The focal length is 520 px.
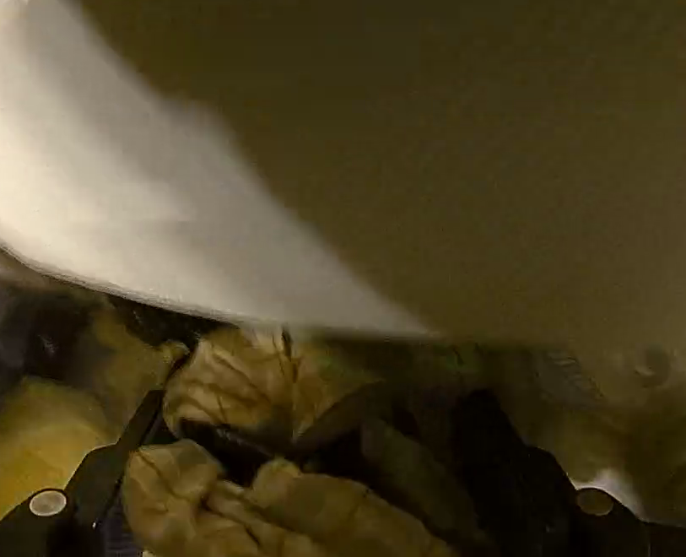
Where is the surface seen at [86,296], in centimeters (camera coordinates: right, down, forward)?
(-11.4, 0.9, 21.1)

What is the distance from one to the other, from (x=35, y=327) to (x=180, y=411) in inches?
5.20

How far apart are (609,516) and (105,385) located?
0.162 m

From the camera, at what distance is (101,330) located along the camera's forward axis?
0.195m

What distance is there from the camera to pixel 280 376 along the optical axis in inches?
3.81

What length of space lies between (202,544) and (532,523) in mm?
51

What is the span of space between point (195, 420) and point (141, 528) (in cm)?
2.4

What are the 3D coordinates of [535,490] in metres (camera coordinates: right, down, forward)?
(0.031, 0.035, 0.075)

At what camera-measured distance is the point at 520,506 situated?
73 mm

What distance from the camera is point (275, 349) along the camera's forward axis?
98mm

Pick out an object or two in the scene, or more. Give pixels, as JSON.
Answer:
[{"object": "white paper bag", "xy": [494, 18]}, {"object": "crumpled beige quilted cloth", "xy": [325, 550]}]

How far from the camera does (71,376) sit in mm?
180

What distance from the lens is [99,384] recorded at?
0.559 ft

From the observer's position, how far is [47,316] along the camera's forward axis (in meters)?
0.193

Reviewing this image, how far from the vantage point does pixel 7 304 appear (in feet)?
0.607
